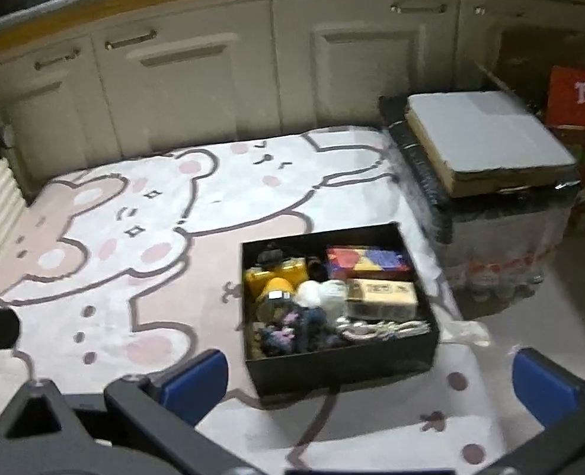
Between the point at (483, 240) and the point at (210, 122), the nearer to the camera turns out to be the point at (483, 240).
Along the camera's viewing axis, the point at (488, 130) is 595 millimeters out.
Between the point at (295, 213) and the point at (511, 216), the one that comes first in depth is the point at (511, 216).
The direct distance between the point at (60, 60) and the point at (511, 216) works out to 849 millimeters.
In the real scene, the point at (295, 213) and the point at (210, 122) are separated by 314 millimeters, point to point.
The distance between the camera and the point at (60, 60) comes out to 736 millimeters.
